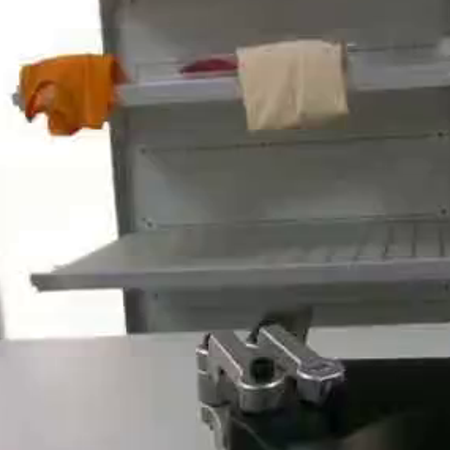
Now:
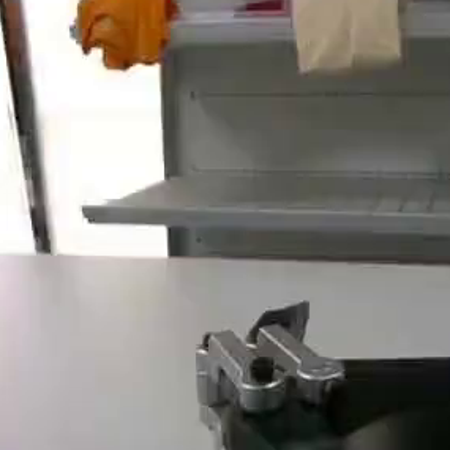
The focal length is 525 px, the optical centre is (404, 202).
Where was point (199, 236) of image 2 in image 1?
[156, 292]
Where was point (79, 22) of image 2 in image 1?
[22, 90]
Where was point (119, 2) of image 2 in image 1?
[63, 68]
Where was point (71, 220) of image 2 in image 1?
[19, 284]
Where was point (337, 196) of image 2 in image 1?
[293, 246]
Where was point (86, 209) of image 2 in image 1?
[34, 276]
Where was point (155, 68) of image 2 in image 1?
[104, 128]
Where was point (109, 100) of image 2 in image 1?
[55, 159]
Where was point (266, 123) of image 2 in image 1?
[219, 176]
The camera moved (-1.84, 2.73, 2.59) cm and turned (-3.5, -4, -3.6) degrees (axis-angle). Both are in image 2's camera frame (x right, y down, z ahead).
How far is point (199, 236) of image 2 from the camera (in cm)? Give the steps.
Match in image 1: (156, 292)
Lens distortion: small
Corrected for the turn = (156, 292) rotated by (3.5, 4, 3.6) degrees = (197, 243)
Shift in y = 243 - 236 = 7 px, too small to triangulate
Depth: about 142.6 cm
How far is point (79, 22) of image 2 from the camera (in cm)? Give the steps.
Match in image 1: (22, 90)
Lens distortion: too large to triangulate
Depth: about 101.1 cm
